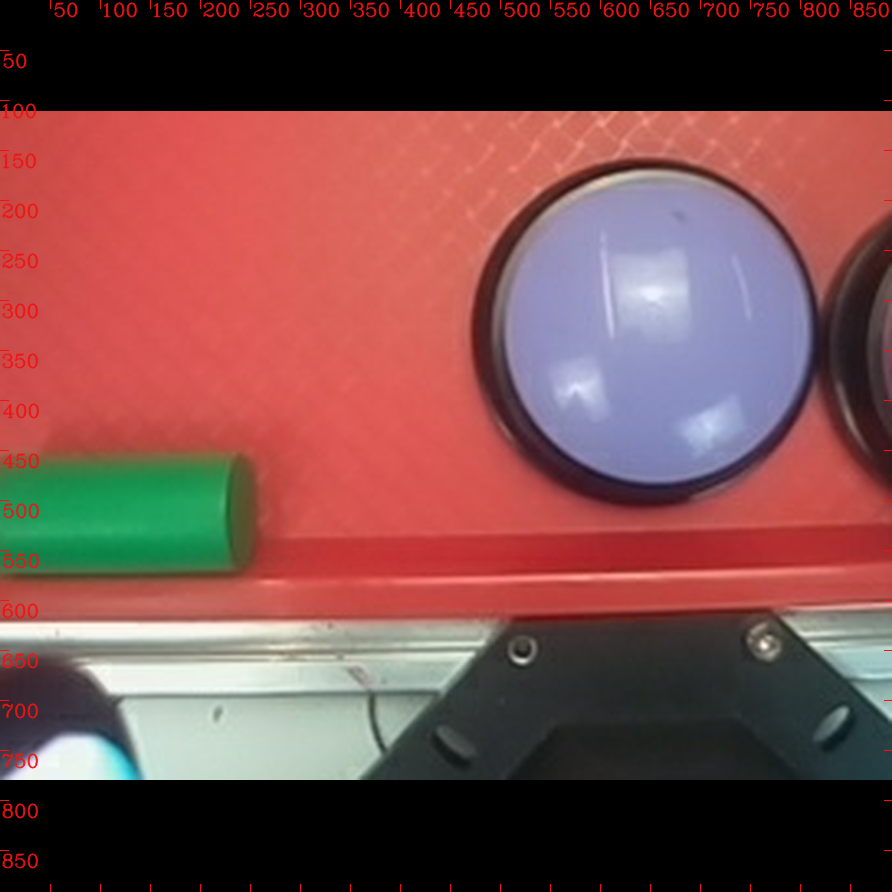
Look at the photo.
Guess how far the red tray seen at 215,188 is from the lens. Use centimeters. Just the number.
28.6
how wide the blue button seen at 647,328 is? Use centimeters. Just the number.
8.0
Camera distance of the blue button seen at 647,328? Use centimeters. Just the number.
24.7
